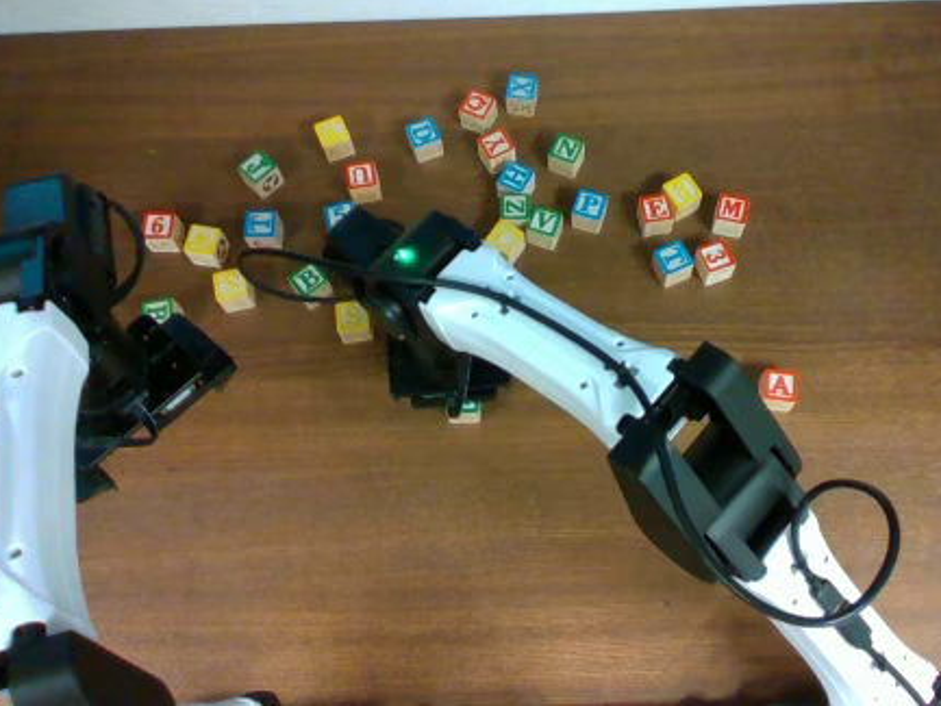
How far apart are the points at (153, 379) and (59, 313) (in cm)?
16.3
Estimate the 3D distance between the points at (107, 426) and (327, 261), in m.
0.20
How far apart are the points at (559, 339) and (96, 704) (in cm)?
30.6
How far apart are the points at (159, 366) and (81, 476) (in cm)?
9.1
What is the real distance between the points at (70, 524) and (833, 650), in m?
0.45
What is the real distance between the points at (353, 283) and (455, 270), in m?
0.15
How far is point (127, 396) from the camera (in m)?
0.64
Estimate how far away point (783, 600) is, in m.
0.60
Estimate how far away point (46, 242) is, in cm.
52.1
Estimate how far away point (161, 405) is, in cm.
67.6
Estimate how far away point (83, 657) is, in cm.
40.8
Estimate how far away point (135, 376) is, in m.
0.64
